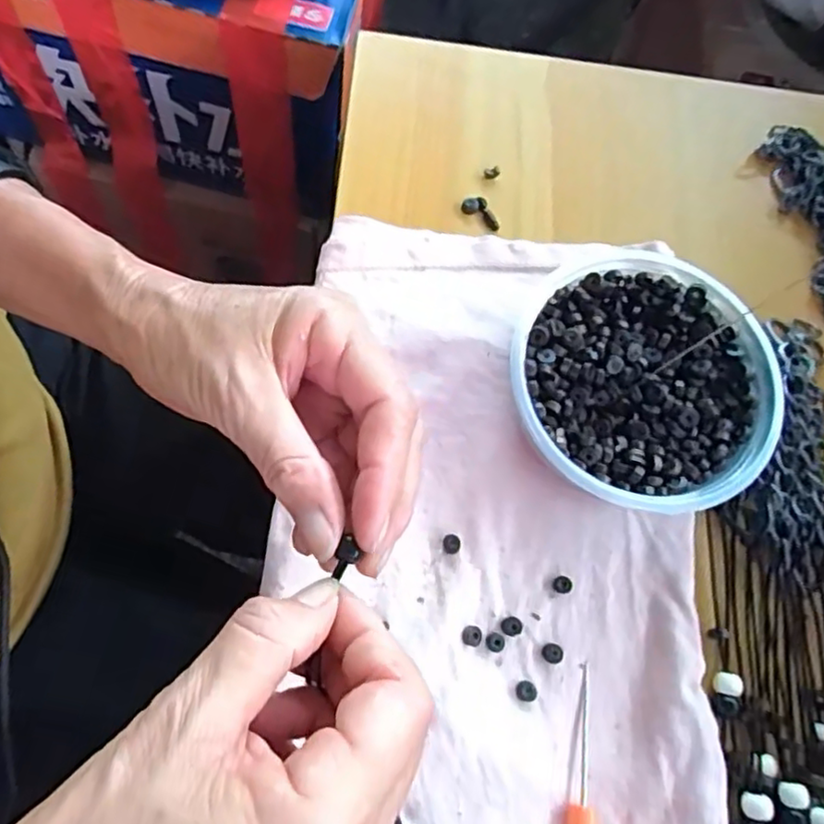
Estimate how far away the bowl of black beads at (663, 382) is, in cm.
28.5
